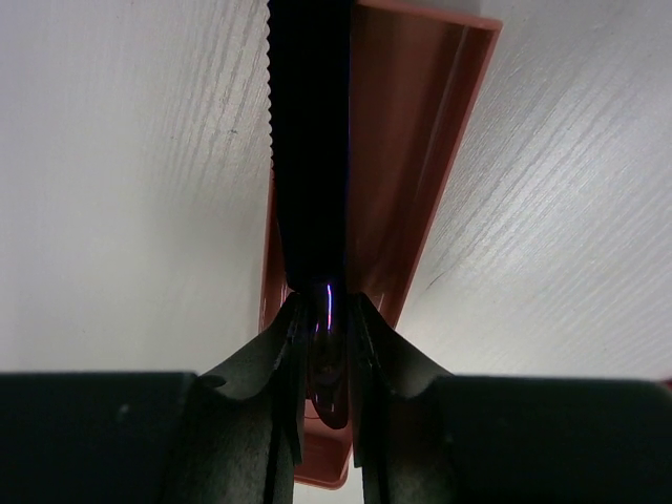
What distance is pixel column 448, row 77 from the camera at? 11.0 centimeters.
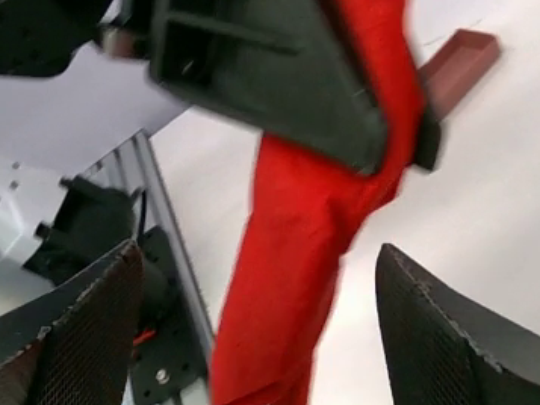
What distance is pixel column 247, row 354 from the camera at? 15.8 centimeters.
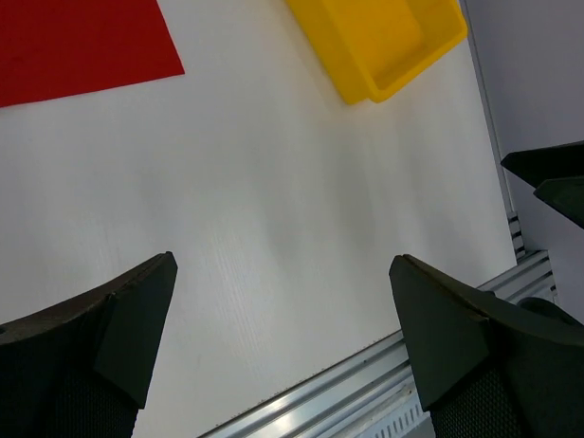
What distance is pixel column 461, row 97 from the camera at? 62.8 centimeters.
